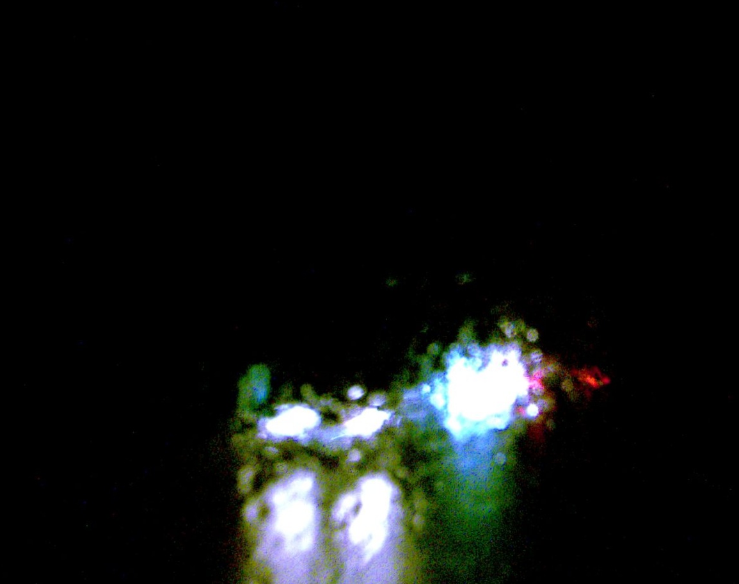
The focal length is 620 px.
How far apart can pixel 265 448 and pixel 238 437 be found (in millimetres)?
11867

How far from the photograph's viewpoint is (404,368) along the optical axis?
39.6 feet

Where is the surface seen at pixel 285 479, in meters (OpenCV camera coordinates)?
(-1.53, 3.38, 11.72)

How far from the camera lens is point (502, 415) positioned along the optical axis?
79.4ft

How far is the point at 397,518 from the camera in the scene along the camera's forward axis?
649cm

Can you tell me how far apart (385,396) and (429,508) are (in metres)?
5.40

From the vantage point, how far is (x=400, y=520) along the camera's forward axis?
6.37 meters

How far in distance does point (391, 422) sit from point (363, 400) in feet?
2.25

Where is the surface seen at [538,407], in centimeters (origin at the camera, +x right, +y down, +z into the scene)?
(657, 450, 2386)

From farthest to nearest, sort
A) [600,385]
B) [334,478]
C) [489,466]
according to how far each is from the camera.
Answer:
[600,385] → [334,478] → [489,466]

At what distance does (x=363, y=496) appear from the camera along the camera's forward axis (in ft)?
38.4

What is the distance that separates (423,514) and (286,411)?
235 inches

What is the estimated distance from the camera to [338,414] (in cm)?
1209

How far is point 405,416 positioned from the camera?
12.2 meters

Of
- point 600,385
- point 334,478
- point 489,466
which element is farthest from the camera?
point 600,385

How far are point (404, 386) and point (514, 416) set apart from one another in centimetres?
1306

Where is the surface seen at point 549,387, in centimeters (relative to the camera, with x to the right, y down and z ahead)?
(712, 371, 2413)

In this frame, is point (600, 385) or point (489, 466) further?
point (600, 385)

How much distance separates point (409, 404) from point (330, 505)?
92.6 inches

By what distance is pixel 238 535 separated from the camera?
6.08 meters

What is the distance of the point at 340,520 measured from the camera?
1164cm

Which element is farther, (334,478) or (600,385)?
(600,385)
